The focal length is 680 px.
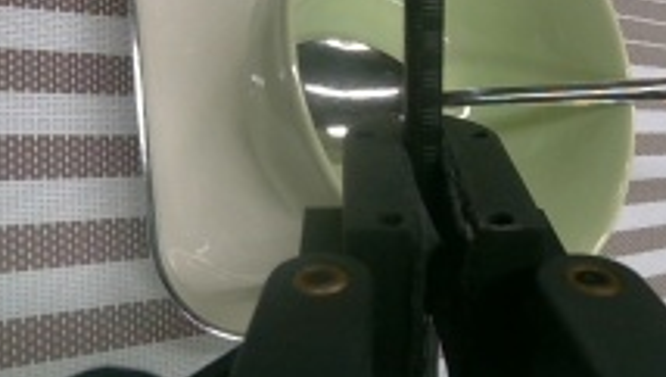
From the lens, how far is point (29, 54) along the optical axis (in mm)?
175

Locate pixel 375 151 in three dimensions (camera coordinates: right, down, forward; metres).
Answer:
(0.006, -0.006, 0.101)

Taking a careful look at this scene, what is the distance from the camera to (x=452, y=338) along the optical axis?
8.4cm

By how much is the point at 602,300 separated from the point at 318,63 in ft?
0.451

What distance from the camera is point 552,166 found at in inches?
8.43

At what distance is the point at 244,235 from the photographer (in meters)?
0.201

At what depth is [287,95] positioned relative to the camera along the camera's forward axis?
142 mm

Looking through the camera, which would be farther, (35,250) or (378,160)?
(35,250)

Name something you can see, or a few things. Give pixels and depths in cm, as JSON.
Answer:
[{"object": "spoon", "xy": [620, 88], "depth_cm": 20.1}]

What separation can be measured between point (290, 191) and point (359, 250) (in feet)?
0.311

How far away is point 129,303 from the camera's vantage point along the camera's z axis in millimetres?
184

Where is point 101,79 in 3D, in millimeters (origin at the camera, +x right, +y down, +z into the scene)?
(-63, -30, 184)

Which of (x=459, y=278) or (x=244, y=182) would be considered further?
(x=244, y=182)

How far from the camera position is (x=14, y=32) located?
17.3 cm

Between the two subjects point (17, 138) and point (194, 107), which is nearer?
point (17, 138)

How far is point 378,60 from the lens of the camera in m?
0.202

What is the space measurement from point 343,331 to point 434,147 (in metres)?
0.039

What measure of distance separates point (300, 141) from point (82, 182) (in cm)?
6.9
